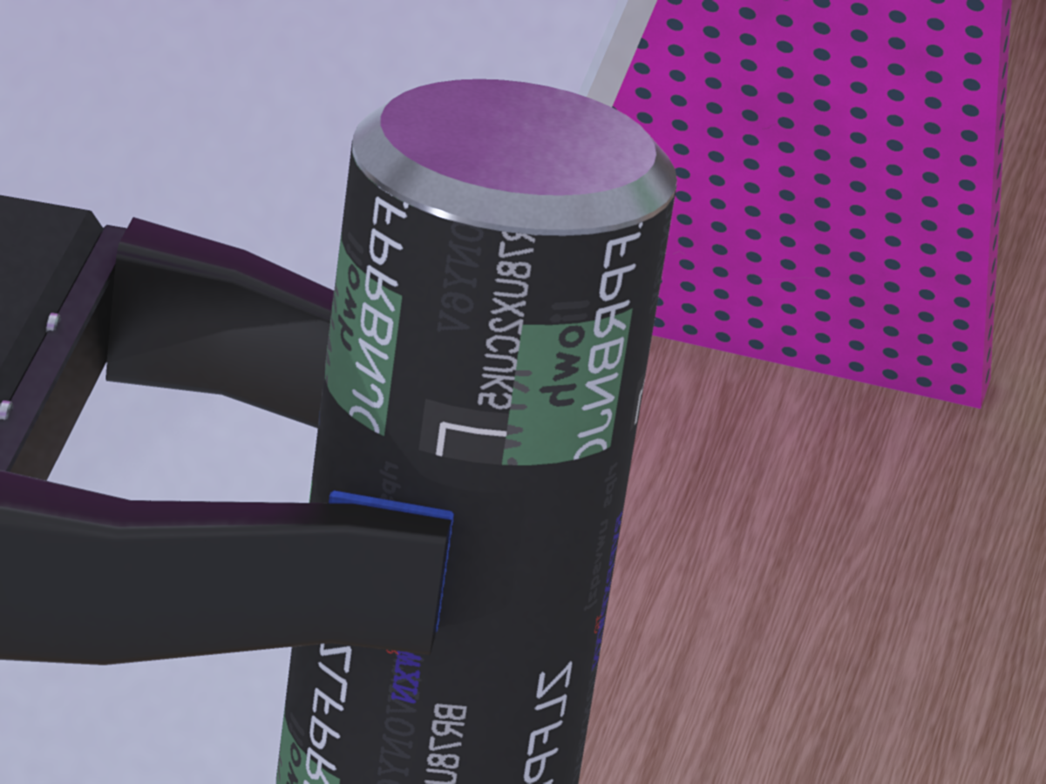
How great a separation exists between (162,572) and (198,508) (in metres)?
0.012

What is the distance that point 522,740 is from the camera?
0.627 meters

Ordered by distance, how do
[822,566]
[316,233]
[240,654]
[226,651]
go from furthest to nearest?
[822,566], [316,233], [240,654], [226,651]

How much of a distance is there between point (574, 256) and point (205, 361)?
113 millimetres

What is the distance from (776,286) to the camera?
187.7cm

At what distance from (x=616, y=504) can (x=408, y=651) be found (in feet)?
0.145

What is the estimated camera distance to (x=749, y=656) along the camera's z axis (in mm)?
1820

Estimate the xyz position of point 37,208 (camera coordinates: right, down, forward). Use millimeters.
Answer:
(-89, -34, 679)

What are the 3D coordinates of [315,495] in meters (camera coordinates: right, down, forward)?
(-0.035, 0.017, 0.623)

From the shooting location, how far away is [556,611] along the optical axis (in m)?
0.617

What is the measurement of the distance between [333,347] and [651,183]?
0.060 metres

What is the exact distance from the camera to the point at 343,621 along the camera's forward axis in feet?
1.971

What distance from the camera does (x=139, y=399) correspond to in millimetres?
966

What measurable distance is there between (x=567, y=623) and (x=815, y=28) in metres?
1.121

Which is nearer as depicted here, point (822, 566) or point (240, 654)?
point (240, 654)

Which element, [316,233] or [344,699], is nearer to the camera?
[344,699]

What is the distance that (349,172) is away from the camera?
59.9cm

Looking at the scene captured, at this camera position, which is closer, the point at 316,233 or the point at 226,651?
the point at 226,651

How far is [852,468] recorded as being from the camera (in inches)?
74.19

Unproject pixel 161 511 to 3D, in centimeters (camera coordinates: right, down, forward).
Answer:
(-5.7, 1.9, 58.7)

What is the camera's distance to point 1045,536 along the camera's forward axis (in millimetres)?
1851

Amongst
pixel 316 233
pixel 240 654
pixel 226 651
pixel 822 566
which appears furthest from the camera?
pixel 822 566

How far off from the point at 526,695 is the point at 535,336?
0.226 feet
